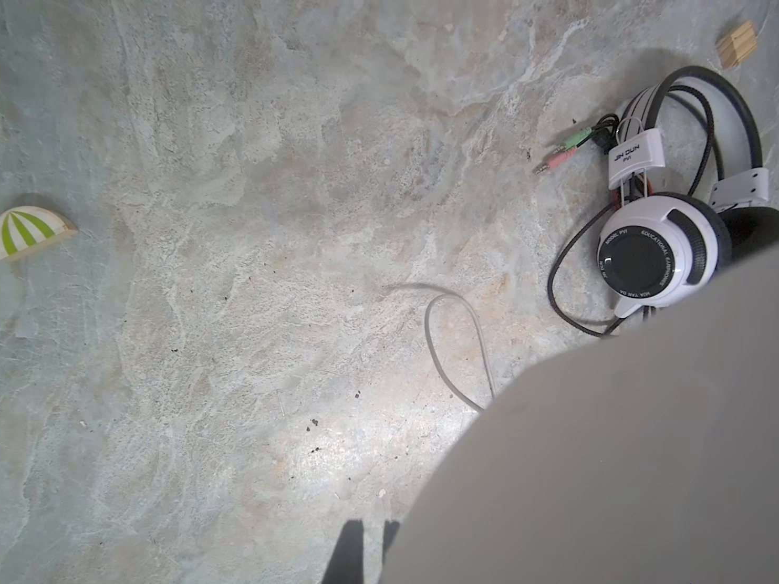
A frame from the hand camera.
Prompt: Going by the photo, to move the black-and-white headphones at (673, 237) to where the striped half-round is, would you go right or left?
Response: left

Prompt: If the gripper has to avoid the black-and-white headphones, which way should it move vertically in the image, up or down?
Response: down

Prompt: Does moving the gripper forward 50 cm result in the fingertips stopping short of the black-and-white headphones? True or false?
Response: false

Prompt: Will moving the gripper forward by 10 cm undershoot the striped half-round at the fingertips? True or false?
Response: true

